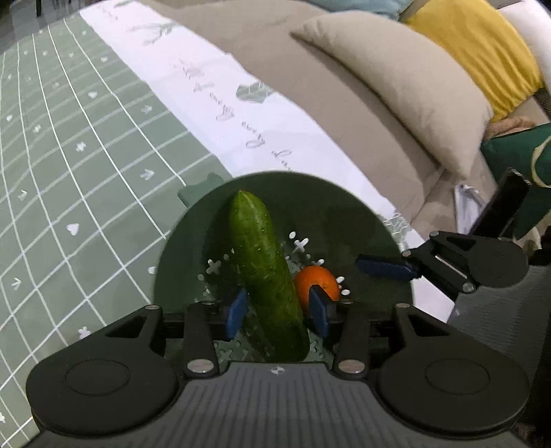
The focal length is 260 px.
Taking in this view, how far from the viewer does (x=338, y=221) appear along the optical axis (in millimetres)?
225

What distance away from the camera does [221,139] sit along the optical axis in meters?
0.287

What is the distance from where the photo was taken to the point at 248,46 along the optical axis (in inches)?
15.07

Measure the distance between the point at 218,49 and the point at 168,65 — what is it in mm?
101

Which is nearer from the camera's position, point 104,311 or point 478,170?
point 104,311

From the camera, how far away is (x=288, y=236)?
257mm

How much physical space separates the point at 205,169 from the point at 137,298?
0.152 m

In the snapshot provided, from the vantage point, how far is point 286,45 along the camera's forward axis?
408mm

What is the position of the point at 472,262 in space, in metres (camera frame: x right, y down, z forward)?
(0.123, 0.020, 0.126)

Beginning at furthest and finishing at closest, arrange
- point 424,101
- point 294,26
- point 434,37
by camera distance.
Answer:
point 434,37 > point 294,26 > point 424,101

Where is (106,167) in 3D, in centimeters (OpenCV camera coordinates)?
(-19.0, -7.0, 23.4)

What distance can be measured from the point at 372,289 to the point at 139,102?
35.7 centimetres

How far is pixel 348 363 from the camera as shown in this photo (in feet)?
0.199

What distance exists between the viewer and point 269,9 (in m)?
0.475

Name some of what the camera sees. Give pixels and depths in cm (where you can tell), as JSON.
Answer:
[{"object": "dark green bag", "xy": [516, 162]}, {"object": "orange", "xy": [315, 281]}, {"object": "cucumber", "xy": [268, 283], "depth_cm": 18.8}, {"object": "green perforated bowl", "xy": [275, 177], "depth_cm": 19.4}]

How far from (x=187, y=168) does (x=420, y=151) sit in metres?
0.397

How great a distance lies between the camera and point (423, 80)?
35.0cm

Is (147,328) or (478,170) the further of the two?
(478,170)
